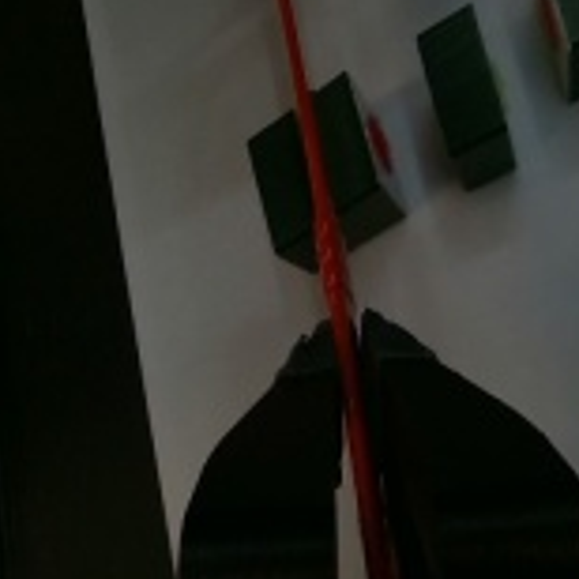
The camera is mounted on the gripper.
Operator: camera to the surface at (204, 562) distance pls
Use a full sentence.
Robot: The camera depth at the surface at (204, 562) is 72 millimeters.
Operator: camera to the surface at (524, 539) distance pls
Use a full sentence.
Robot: The camera depth at the surface at (524, 539) is 71 millimeters.
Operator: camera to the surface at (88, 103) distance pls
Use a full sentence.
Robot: The camera depth at the surface at (88, 103) is 335 millimeters.
